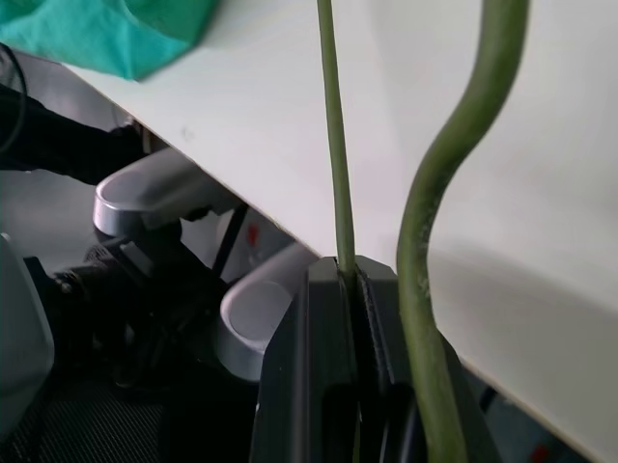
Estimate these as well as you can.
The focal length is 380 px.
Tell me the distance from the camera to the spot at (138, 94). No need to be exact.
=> Maybe 0.21 m.
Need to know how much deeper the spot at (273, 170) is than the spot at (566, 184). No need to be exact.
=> Something like 0.06 m.
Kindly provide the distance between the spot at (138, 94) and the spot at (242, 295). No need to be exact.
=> I get 0.18 m.
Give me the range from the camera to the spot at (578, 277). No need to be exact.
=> It's roughly 0.10 m from the lens.
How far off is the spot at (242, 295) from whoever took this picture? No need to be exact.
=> About 0.33 m.
